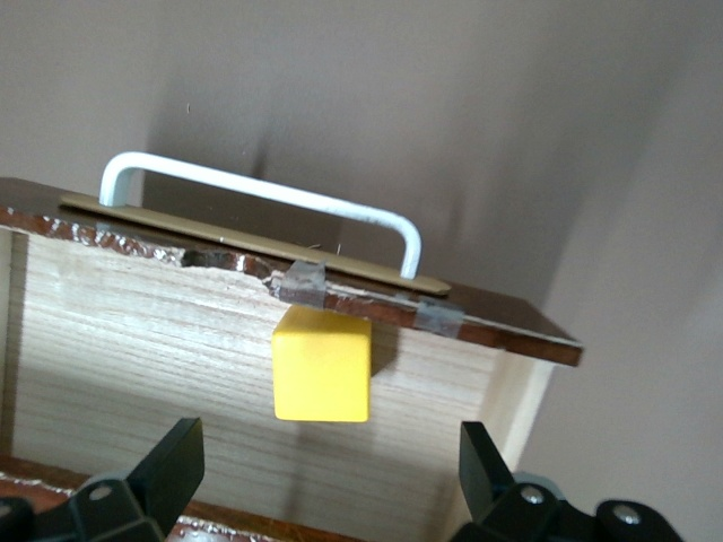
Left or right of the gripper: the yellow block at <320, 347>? left
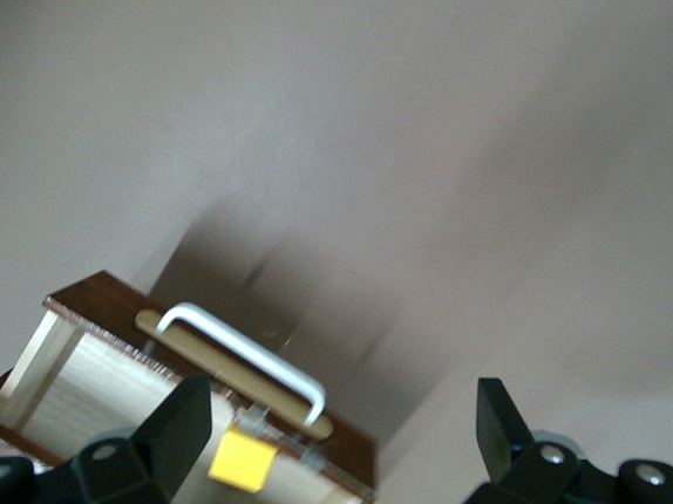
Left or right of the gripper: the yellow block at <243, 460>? left
